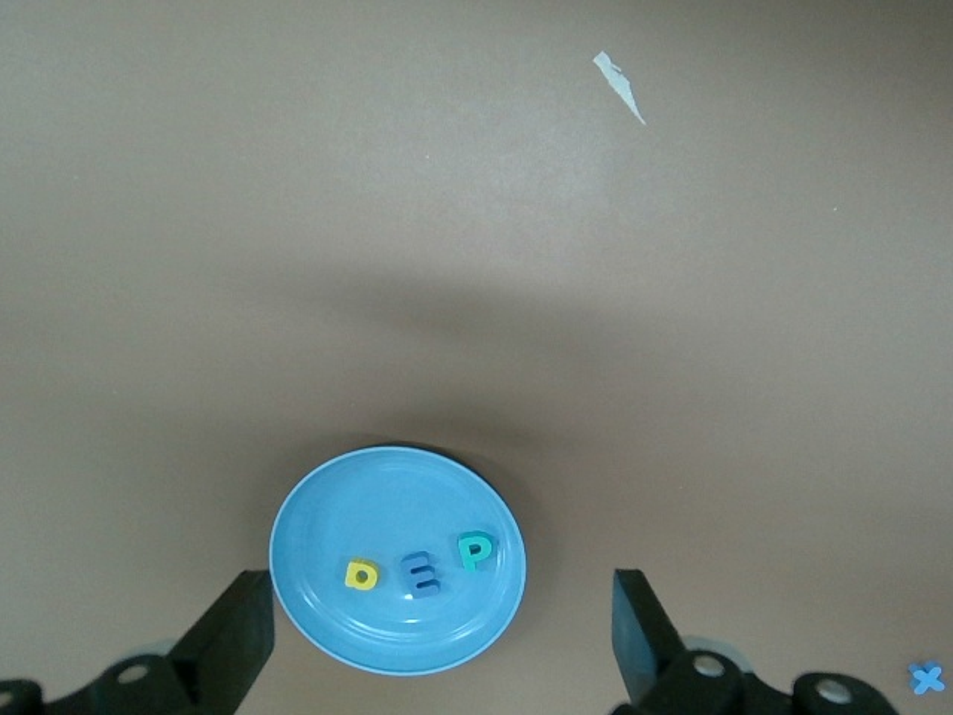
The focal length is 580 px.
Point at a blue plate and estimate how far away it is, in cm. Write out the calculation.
Pixel: (398, 554)
Opposite edges: (271, 561), (524, 561)
Size in pixels = 524 − 271 = 253 px
Physical size ≈ 19.6 cm
Distance = focal length × physical size / size in pixels = 580 × 19.6 / 253 = 44.9 cm
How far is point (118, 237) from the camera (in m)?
0.41
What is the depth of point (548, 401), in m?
0.43
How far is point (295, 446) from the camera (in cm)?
44.8
